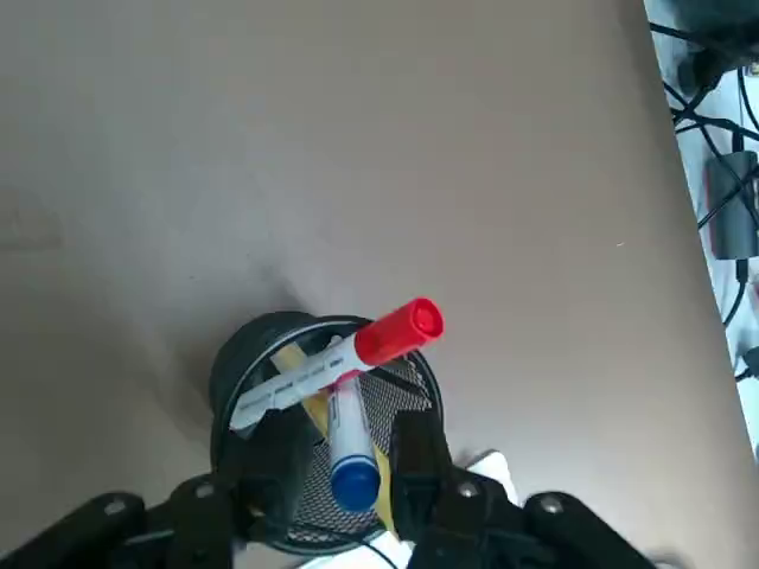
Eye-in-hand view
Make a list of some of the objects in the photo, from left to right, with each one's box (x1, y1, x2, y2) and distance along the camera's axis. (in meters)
red marker: [230, 298, 445, 430], 0.146 m
blue marker: [329, 378, 381, 512], 0.136 m
black cable: [649, 23, 759, 60], 0.389 m
black cable: [670, 108, 759, 141], 0.398 m
black cable: [723, 258, 748, 327], 0.410 m
black cable: [732, 133, 745, 153], 0.400 m

